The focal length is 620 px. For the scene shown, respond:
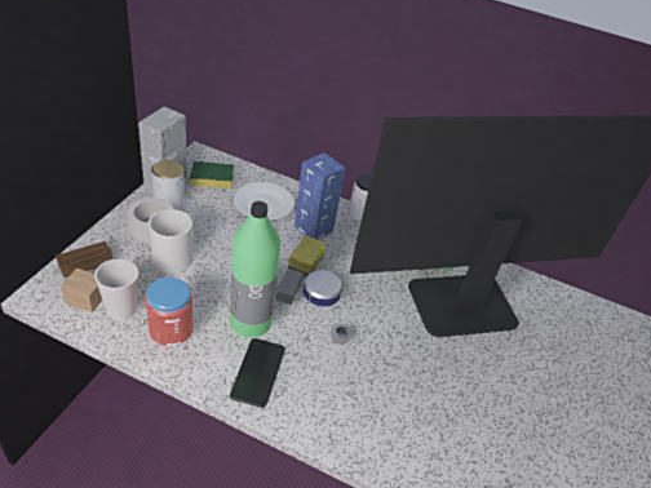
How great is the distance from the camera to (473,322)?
4.469ft

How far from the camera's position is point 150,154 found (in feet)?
4.932

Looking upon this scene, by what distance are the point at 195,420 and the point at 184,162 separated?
0.925 meters

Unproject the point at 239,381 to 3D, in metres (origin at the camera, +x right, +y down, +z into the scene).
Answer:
(-0.163, 0.263, 1.168)

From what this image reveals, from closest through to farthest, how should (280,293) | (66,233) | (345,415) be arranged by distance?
(345,415) → (280,293) → (66,233)

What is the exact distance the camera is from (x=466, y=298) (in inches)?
52.94

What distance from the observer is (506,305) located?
1415 millimetres

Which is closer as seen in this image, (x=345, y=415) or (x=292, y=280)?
(x=345, y=415)

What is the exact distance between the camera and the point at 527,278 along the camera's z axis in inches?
59.32

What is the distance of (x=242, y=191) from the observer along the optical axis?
1.584 meters

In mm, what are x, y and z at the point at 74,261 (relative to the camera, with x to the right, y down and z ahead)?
(-532, 37, 1302)

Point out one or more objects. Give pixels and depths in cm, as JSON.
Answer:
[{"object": "plate", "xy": [266, 193], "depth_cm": 160.7}, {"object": "cup", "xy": [122, 297], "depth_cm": 119.1}, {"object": "block", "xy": [84, 258], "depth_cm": 131.1}, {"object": "can", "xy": [168, 182], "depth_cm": 144.3}]

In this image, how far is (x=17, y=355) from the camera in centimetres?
167.0

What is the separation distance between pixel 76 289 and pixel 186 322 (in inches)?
9.38

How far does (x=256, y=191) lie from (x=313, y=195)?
236mm

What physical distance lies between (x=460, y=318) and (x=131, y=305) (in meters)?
0.700

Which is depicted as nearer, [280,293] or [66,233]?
[280,293]

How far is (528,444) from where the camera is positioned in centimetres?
116.2
